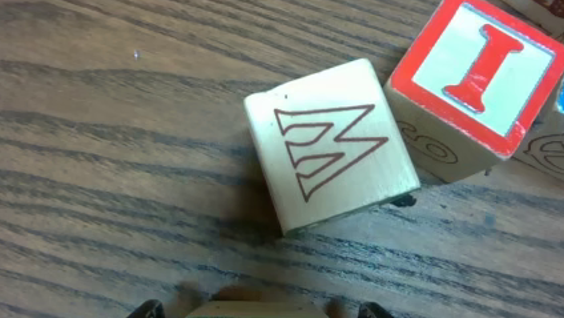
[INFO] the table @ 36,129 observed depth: 121 millimetres
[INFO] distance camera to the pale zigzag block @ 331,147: 90 millimetres
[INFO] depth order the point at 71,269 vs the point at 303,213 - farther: The point at 71,269
